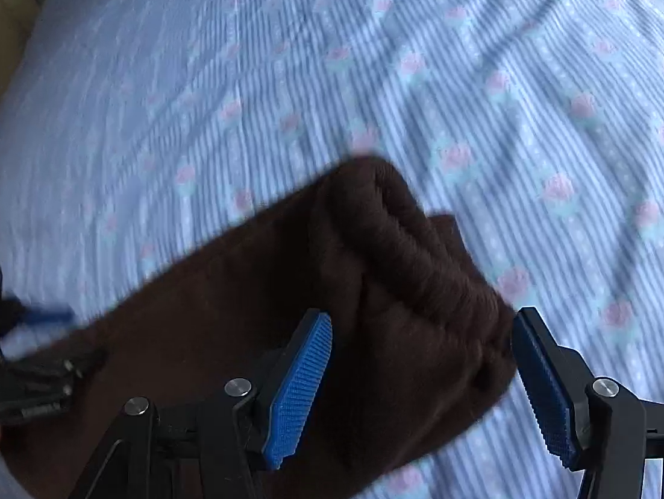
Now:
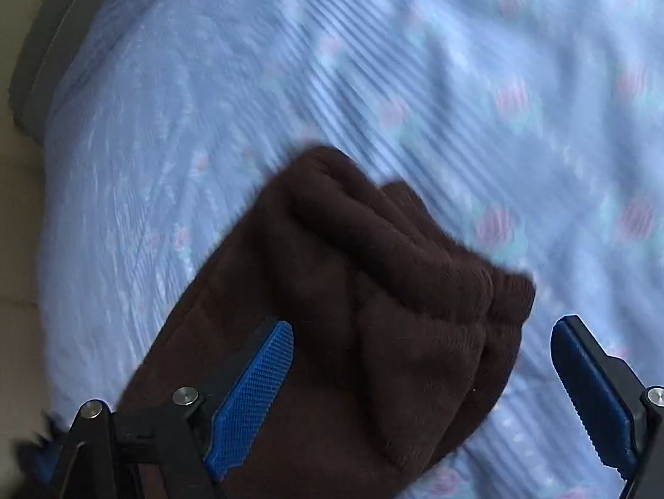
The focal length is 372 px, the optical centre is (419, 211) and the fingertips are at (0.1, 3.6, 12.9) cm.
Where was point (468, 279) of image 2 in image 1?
[481, 303]
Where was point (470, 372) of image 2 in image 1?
[462, 386]
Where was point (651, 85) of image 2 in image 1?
[659, 221]
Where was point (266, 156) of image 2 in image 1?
[311, 135]
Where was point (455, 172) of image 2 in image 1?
[496, 229]
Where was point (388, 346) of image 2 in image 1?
[402, 352]
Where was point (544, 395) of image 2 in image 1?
[513, 425]
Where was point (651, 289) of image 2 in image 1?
[617, 364]
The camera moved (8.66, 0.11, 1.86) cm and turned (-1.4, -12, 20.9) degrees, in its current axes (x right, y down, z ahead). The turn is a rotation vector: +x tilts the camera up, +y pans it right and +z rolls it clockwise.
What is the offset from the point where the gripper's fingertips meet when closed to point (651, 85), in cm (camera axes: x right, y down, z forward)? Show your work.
In image 1: (659, 221)
Lens distortion: too large to triangulate
Depth ≈ 19.5 cm
Right of the camera ≈ 14.9 cm
Down from the camera ≈ -8.1 cm
From the fingertips = (right, down, depth) - fingertips = (14.9, -8.1, 19.5) - (0.1, 3.6, 12.9) = (14.8, -11.7, 6.6) cm
Between the fingers? no
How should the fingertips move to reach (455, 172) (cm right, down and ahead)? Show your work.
In image 1: (496, 229)
Lens distortion: small
Corrected for the turn = (496, 229) rotated by (1.4, 12, -20.9) degrees = (580, 176)
Shift in x = 580 - 455 = 125 px
Pixels from centre = 580 - 419 = 161 px
Depth = (focal length * move right - pixels from centre * move ahead) / shift = (372 * 8.66 - 161 * 1.86) / 125 = (3221.52 - 299.46) / 125 = 2922.06 / 125 = 23.4 cm
Right of the camera = (x - centre x) * depth / focal length = (455 - 419) * 23.4 / 372 = 2.3 cm
Down from the camera = (y - centre y) * depth / focal length = (172 - 211) * 23.4 / 372 = -2.5 cm
From the fingertips = (right, down, depth) - fingertips = (2.3, -2.5, 23.4) - (0.1, 3.6, 12.9) = (2.2, -6.1, 10.5) cm
Between the fingers? no
